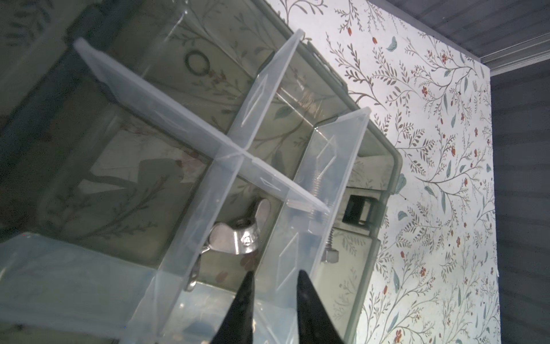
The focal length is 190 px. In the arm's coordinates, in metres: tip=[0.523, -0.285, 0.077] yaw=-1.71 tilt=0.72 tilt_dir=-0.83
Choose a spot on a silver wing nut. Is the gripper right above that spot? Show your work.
Silver wing nut: at (238, 235)
Where the gripper would land: (246, 259)
Gap right in the picture ≈ -0.006 m
Gap up in the picture ≈ 0.015 m
Picture right, in the arm's axes = (cos(yaw), sin(yaw)) = (cos(-1.71), sin(-1.71)) = (-0.139, -0.990)
Picture up, in the arm's axes = (-sin(yaw), cos(yaw)) = (0.990, -0.139)
Move = gap right × picture right + gap up × picture up = -0.006 × (-0.139, -0.990) + 0.015 × (0.990, -0.139) = (0.016, 0.004) m
New position = tip + move = (0.523, -0.285) + (0.016, 0.004) = (0.539, -0.281) m
Distance to move = √(0.016² + 0.004²) = 0.016 m
Lined up (within 0.02 m)? 0.016 < 0.02, so yes
